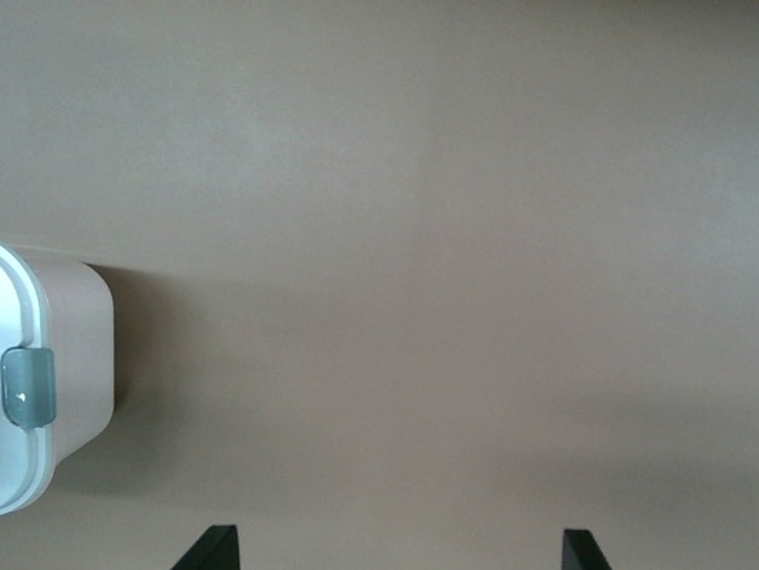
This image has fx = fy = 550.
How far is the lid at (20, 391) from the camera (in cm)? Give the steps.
Actual size ≈ 21.1 cm
Opposite edges: (20, 257), (20, 506)
Size in the image = 506 - 257 = 249 px
Depth = focal length · actual size / size in the image = 550 · 21.1 / 249 = 46.6 cm
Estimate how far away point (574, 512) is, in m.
0.62
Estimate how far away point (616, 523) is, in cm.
61.9
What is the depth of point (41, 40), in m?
0.55
